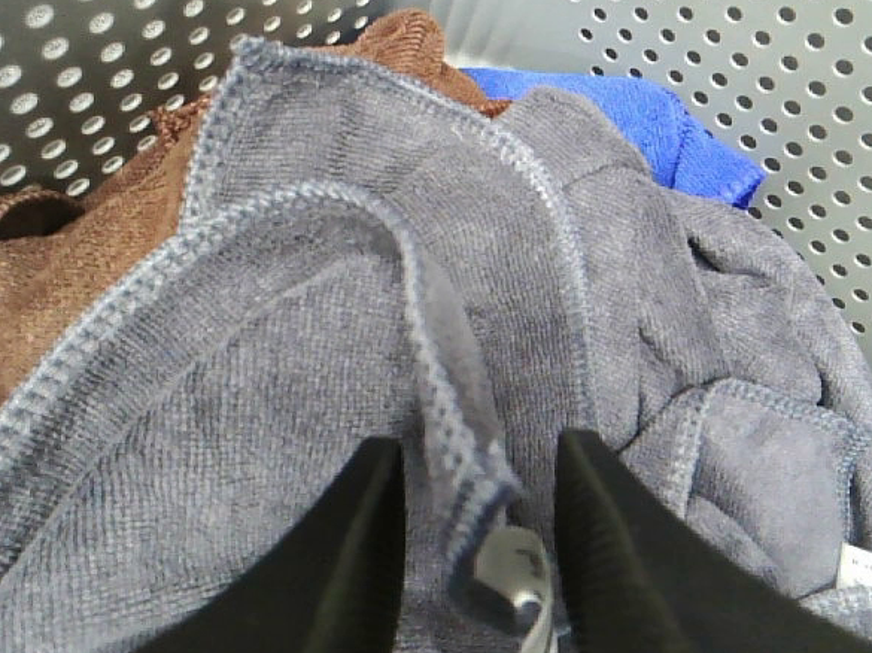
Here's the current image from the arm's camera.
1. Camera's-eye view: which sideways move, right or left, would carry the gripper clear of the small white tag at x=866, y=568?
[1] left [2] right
[1] left
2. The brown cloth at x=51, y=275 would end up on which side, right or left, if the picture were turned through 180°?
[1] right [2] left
[1] right
